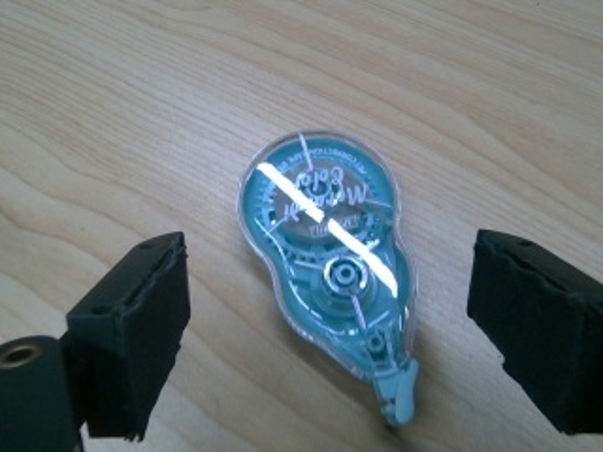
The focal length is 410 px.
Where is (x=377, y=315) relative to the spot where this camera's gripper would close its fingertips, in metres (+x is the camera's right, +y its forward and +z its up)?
(0.015, 0.001, -0.018)

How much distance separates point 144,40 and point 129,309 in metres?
0.16

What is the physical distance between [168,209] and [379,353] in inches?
3.35

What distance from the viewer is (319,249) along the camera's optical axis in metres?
0.12

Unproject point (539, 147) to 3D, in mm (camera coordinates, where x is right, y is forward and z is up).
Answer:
(88, 152, 29)

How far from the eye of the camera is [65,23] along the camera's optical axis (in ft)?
0.62

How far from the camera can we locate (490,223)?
0.14 metres

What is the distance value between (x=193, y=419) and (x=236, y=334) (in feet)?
0.09

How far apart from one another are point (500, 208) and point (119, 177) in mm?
136

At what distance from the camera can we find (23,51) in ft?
0.60

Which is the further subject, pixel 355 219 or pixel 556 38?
pixel 556 38

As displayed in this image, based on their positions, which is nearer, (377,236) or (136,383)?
(136,383)

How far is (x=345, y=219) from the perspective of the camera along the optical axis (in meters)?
0.12

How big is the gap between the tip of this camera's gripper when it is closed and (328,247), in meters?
0.009

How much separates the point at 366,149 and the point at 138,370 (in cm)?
9.8

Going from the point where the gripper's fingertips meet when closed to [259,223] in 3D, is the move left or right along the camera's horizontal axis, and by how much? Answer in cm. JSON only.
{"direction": "left", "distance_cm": 2.0}

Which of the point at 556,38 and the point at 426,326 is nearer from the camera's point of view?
the point at 426,326

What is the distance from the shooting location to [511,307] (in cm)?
8.1

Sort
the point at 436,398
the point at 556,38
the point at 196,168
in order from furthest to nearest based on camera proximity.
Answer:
1. the point at 556,38
2. the point at 196,168
3. the point at 436,398

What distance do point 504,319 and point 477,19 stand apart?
6.05 inches

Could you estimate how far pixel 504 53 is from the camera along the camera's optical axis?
0.17 meters

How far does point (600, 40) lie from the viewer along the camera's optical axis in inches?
6.91

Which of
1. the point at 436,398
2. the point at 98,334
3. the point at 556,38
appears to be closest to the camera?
the point at 98,334

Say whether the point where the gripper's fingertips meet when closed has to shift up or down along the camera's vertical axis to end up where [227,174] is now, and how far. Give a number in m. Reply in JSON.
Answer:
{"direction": "up", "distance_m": 0.025}

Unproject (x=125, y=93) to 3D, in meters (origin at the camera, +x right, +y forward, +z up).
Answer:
(-0.073, 0.168, 0.055)

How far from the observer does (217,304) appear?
12.8cm

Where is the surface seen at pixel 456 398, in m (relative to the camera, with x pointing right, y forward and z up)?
(0.043, 0.115, -0.048)
